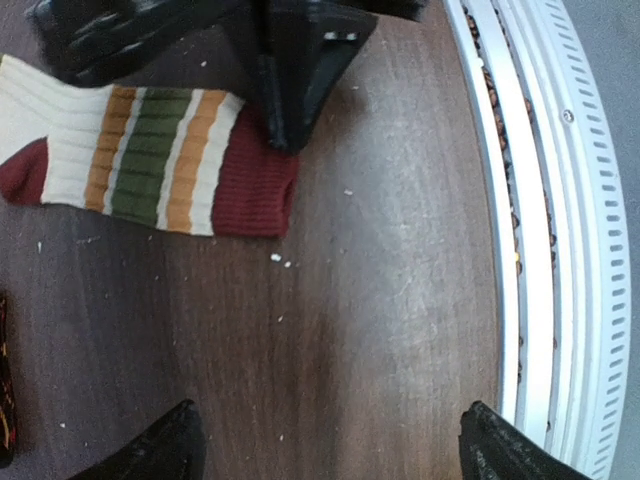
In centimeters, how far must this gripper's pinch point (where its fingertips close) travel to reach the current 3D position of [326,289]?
8.9

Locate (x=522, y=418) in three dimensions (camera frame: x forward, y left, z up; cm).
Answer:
(17.9, -12.9, -11.2)

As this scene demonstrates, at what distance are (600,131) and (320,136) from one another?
0.715ft

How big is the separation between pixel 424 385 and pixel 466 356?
0.03 m

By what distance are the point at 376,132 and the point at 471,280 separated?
0.10m

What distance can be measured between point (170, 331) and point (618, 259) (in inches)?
12.08

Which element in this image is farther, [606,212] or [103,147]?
[606,212]

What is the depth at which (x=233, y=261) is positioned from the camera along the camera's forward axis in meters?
0.17

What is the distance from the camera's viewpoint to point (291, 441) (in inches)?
6.69

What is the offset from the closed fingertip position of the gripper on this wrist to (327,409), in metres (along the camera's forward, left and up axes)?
(0.079, 0.002, -0.035)

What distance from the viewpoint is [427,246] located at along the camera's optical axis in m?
0.18

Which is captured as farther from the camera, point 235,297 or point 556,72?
point 556,72

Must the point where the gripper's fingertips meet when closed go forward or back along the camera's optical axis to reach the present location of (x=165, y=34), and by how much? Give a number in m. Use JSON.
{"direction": "back", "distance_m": 0.036}

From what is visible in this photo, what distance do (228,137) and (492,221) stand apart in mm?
159

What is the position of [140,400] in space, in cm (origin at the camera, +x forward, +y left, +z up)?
(16.5, 11.2, -8.9)

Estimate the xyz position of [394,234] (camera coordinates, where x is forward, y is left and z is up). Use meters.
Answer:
(0.180, -0.036, 0.009)

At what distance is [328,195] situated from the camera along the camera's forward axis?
0.18 meters

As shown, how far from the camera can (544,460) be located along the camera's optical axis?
0.181ft

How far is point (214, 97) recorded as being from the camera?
0.563 ft

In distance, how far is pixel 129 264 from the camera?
0.556 feet

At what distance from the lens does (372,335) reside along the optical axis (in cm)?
17.7

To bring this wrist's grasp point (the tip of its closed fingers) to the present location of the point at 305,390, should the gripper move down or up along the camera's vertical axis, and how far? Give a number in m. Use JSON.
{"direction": "down", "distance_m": 0.023}

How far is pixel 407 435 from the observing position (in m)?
0.17

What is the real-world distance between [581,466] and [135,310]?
340 millimetres
